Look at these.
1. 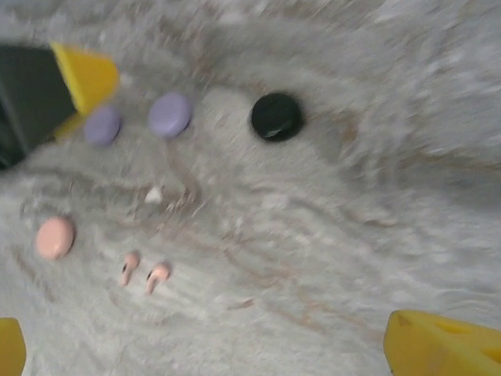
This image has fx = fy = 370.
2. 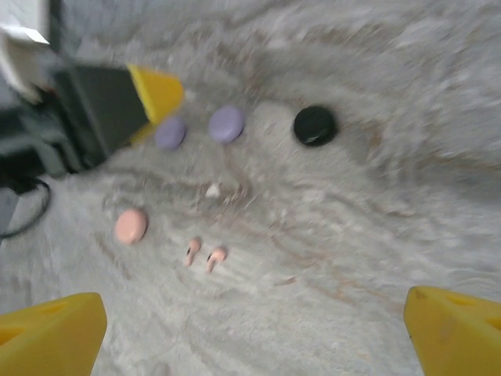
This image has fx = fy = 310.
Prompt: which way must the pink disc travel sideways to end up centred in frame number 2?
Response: right

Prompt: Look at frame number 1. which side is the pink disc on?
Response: left

